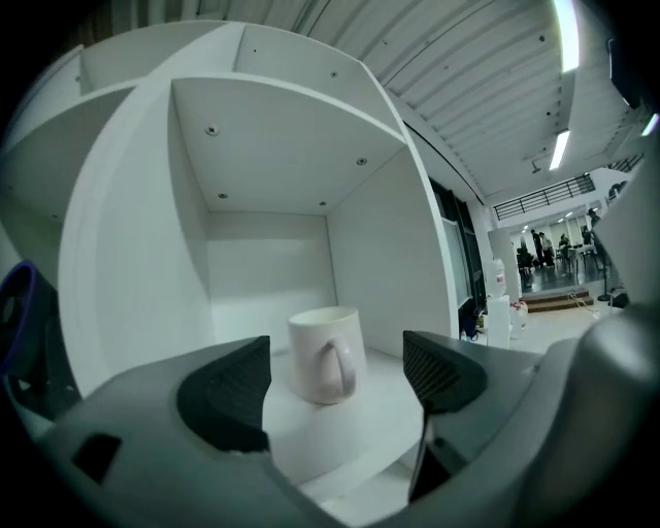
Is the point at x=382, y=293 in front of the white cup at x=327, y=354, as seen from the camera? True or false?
False.
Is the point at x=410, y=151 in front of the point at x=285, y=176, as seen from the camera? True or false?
True.
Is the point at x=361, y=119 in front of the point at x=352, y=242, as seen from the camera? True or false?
True.
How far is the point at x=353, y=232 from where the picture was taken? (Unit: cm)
28.0
